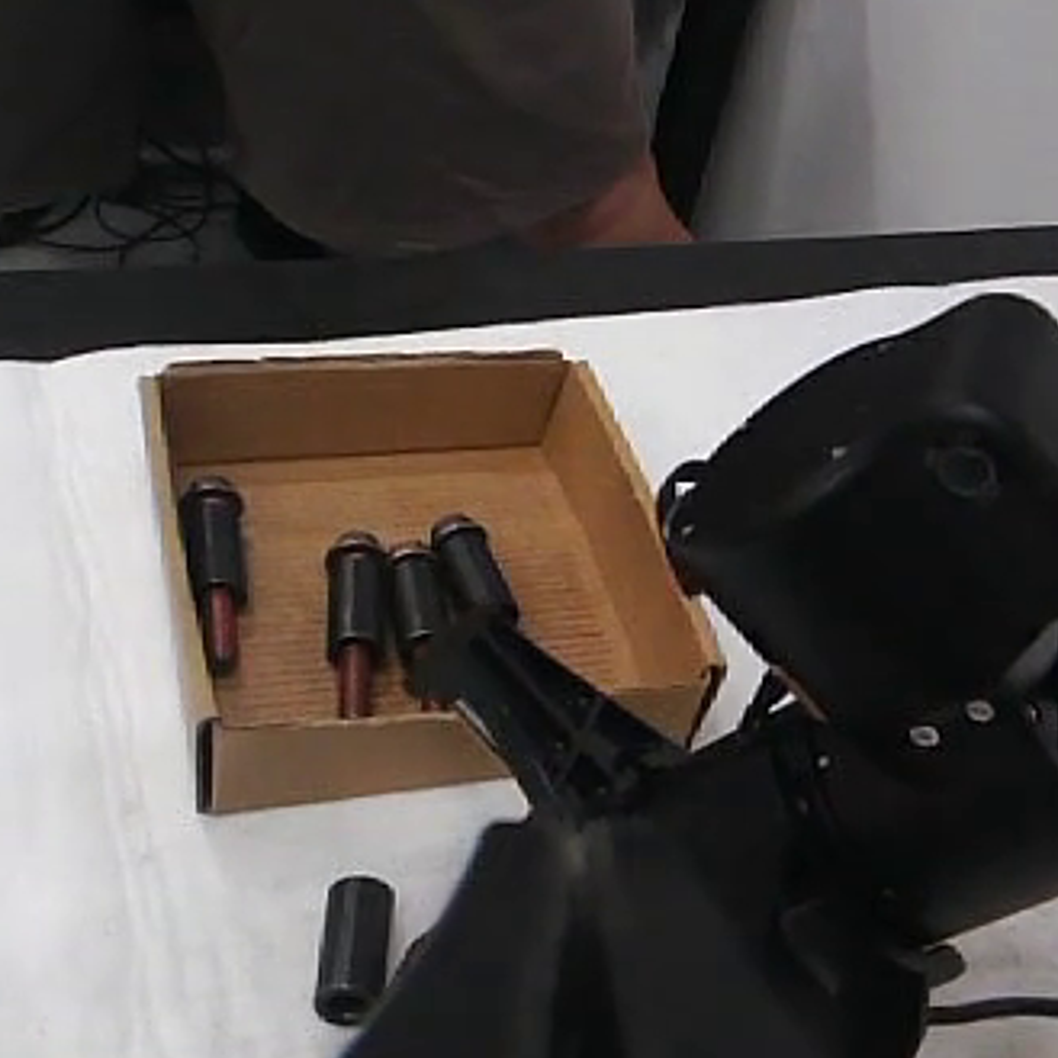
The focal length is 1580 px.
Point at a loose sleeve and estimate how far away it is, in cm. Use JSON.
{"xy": [355, 943], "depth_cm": 40.1}
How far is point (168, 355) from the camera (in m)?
0.586
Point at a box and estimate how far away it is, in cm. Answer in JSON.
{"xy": [406, 750], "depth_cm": 44.3}
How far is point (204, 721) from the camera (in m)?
0.414
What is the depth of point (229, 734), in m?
0.417
